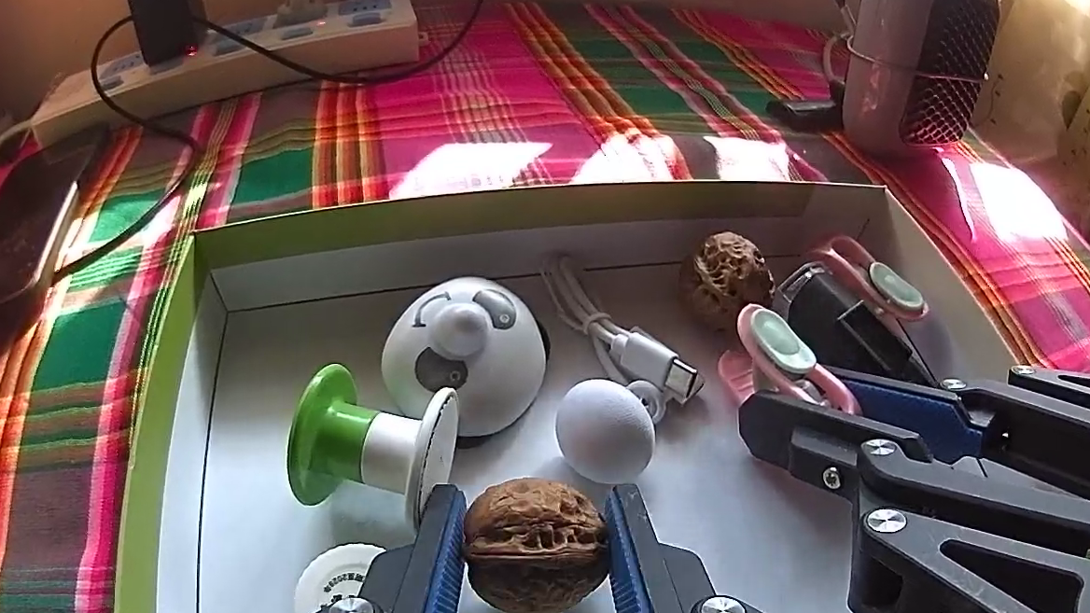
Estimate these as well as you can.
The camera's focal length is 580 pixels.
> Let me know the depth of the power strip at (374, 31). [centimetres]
27 centimetres
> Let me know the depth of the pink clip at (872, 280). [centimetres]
17 centimetres
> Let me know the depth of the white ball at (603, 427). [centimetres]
13 centimetres
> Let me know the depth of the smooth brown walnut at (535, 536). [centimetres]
10 centimetres
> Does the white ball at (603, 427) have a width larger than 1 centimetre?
Yes
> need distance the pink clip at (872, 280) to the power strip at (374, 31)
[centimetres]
28 centimetres
